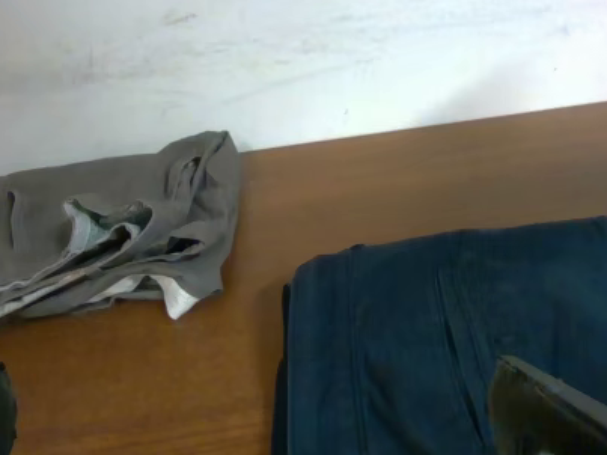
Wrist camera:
approach-axis distance from the gripper tips to the navy garment at pixel (595, 296): 187 millimeters
the navy garment at pixel (595, 296) left-right relation to gripper: right
